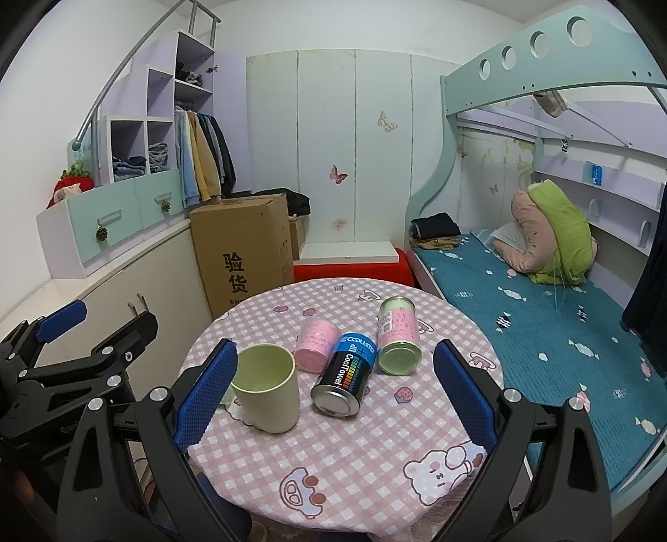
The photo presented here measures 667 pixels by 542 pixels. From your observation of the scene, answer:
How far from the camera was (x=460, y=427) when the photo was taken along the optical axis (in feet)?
0.870

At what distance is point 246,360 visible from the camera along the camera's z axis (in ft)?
0.958

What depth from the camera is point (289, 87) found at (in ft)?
4.713

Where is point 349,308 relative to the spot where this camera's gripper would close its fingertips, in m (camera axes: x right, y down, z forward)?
(0.034, 0.046, 0.428)

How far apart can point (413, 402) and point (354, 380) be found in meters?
0.102

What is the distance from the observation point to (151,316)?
128 millimetres

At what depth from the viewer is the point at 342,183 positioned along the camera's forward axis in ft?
5.713

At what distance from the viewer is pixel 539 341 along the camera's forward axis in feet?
2.414

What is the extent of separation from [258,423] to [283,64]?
198.1 cm

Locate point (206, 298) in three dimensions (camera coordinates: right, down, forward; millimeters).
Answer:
(-716, 158, 1328)

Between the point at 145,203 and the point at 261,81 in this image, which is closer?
the point at 145,203

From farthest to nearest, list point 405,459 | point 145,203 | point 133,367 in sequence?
point 145,203 → point 133,367 → point 405,459

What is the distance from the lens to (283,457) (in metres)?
0.249

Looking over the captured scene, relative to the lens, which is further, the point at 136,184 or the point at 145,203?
the point at 145,203

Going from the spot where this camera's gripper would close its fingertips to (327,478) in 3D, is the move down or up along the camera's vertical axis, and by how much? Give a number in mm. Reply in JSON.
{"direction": "down", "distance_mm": 202}

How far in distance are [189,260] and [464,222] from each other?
6.270ft

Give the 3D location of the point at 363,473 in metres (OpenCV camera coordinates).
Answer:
(0.035, 0.234, 0.227)

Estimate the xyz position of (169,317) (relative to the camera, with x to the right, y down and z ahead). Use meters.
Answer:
(-0.739, 0.211, 0.980)

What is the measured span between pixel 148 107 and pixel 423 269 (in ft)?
6.257

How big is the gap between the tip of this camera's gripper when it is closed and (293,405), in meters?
0.193

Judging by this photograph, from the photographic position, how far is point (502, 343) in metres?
0.773

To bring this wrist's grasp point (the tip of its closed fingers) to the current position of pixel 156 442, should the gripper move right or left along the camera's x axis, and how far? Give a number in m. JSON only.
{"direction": "left", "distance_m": 0.050}

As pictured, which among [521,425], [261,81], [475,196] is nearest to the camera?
[521,425]

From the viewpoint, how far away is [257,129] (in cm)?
156.8

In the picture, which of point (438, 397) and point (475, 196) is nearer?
point (438, 397)

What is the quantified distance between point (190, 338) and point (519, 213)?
2052 mm

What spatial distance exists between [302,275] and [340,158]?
0.848m
